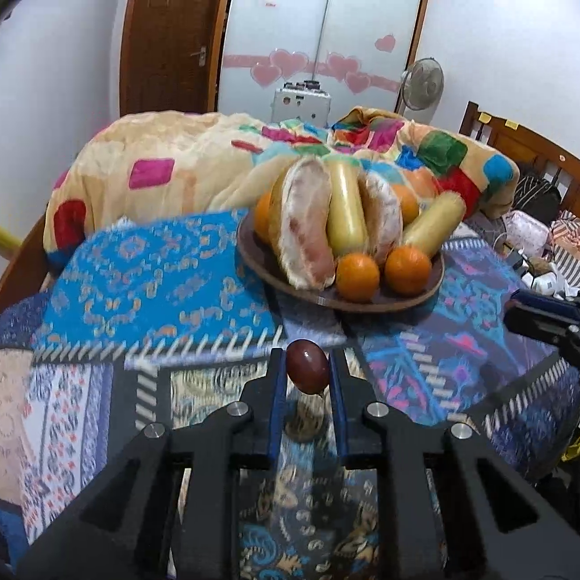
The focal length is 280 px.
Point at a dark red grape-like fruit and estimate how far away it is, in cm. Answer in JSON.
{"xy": [307, 363], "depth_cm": 11.3}
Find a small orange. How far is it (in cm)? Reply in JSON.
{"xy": [356, 272], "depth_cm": 18.2}
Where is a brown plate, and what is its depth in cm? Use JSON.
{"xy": [257, 254], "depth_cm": 21.8}
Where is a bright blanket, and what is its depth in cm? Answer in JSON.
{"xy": [170, 163], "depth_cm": 45.0}
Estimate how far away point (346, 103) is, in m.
1.774
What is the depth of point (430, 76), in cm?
128.0
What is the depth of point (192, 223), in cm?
27.1
